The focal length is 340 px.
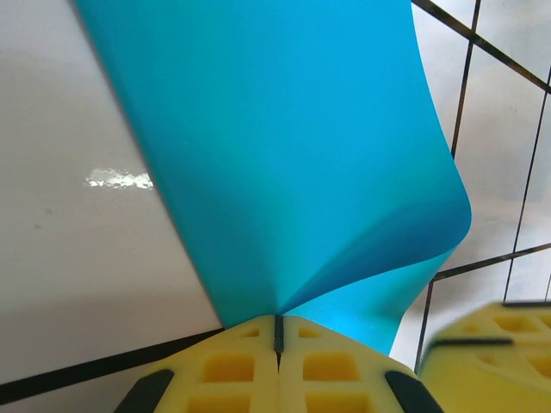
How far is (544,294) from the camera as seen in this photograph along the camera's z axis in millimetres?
271

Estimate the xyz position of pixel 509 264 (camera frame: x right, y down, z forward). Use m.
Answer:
(0.145, 0.035, 0.208)

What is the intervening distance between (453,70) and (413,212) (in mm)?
57

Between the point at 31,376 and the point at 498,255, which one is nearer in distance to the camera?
the point at 31,376

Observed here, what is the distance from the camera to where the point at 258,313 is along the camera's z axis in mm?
90

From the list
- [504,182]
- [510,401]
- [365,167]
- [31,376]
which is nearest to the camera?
[31,376]

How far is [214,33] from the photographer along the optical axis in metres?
0.07

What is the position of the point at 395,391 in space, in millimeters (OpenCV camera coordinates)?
(21, 31, 57)

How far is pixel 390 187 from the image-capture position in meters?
0.12

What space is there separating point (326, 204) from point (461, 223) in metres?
0.09

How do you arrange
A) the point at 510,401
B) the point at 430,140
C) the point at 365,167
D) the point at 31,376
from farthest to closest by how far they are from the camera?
the point at 430,140
the point at 365,167
the point at 510,401
the point at 31,376

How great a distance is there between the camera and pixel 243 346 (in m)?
0.07

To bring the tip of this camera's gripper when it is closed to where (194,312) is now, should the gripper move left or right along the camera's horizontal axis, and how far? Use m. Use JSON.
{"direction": "left", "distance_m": 0.020}

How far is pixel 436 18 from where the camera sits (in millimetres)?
117

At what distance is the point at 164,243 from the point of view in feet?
0.23

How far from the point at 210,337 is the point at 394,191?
7.8 cm

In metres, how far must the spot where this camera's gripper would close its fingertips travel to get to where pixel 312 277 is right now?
0.02

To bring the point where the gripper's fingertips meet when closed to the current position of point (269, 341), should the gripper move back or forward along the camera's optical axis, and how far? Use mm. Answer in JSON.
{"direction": "back", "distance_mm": 19}

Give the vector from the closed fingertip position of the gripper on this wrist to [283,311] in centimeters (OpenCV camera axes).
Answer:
(0.1, -0.5, 0.1)

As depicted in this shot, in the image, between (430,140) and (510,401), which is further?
(430,140)

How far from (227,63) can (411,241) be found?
0.10 m

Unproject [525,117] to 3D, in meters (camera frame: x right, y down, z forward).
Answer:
(0.136, -0.049, 0.182)

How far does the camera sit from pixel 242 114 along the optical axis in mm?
77

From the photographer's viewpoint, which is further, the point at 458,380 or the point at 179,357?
the point at 458,380

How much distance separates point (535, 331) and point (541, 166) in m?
0.16

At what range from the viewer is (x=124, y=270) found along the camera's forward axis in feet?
0.22

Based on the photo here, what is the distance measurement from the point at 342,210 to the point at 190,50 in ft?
0.20
